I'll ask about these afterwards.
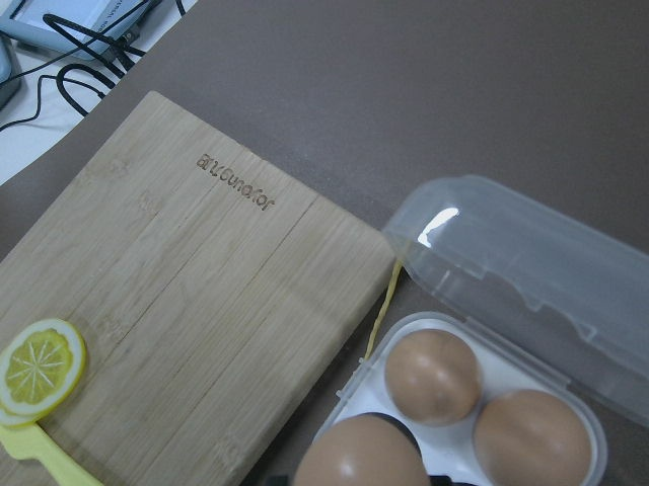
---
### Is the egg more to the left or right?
Right

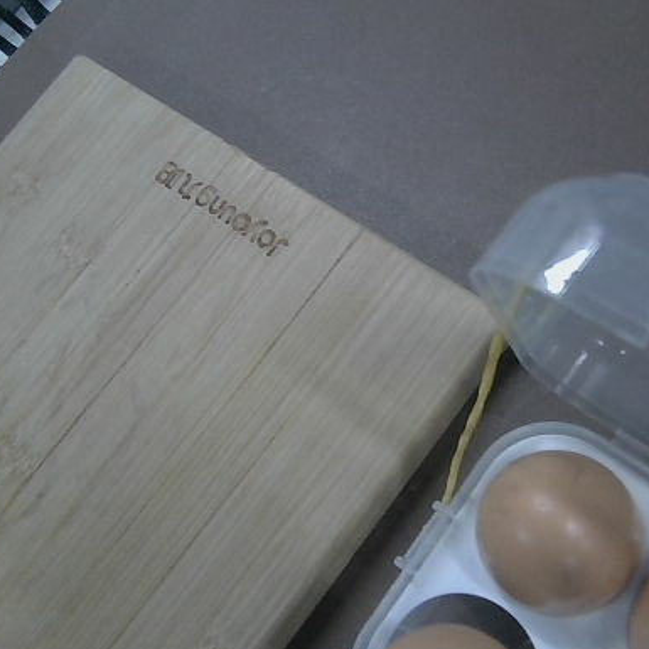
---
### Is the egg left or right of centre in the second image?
Right

